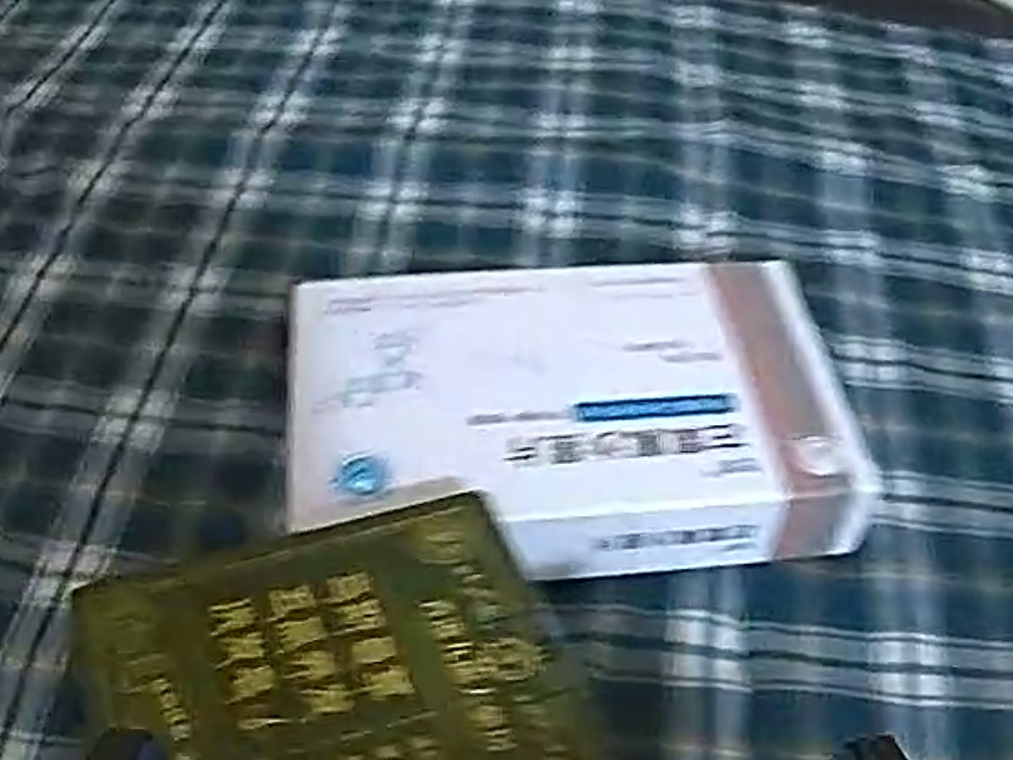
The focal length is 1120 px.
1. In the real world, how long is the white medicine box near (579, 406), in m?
I'd guess 0.101 m.
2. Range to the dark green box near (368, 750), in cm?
Roughly 13.8 cm.
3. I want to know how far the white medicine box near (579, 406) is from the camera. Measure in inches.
Roughly 7.8 in.
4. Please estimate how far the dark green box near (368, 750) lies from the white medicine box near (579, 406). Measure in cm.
approx 8.1 cm
